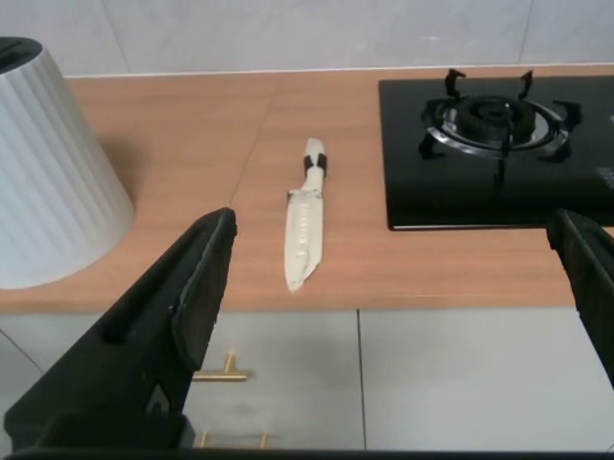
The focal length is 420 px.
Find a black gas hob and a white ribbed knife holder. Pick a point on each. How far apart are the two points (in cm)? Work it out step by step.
Black gas hob: at (509, 148), depth ≈ 59.3 cm
White ribbed knife holder: at (42, 199), depth ≈ 38.1 cm
Gap across the image ≈ 50.9 cm
Depth gap = 59.3 − 38.1 = 21.2 cm
Distance = √(gap across the image² + depth gap²) = √(50.9² + 21.2²) = 55.1 cm
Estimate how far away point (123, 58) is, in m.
0.829
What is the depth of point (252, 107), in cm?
71.7
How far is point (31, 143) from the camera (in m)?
0.360
